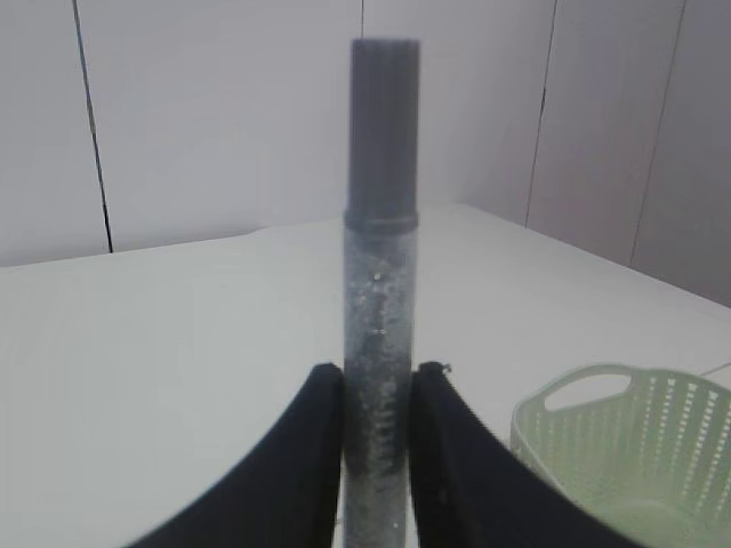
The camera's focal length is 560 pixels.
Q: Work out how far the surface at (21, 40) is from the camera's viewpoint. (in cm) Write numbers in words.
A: sixty-eight centimetres
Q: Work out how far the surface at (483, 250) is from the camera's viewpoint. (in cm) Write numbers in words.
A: eighty-three centimetres
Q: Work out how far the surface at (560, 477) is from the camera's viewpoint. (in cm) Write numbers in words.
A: thirty-six centimetres
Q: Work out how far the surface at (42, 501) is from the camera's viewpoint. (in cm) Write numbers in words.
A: thirty-seven centimetres
